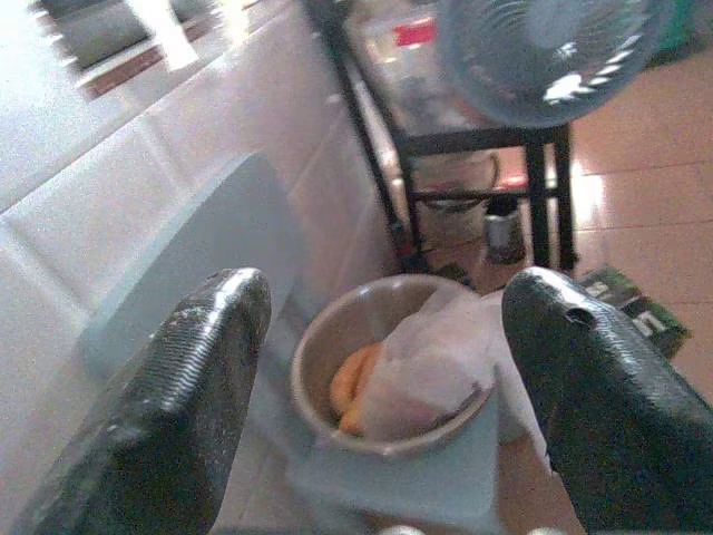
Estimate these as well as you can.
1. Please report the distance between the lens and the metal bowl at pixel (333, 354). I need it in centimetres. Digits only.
69.5
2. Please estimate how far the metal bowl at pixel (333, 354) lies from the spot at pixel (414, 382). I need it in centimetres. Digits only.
18.6
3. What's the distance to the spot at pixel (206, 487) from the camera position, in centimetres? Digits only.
6.8
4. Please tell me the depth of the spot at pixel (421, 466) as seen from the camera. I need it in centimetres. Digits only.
56.6
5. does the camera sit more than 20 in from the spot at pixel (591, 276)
yes
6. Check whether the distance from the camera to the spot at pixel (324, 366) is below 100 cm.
yes
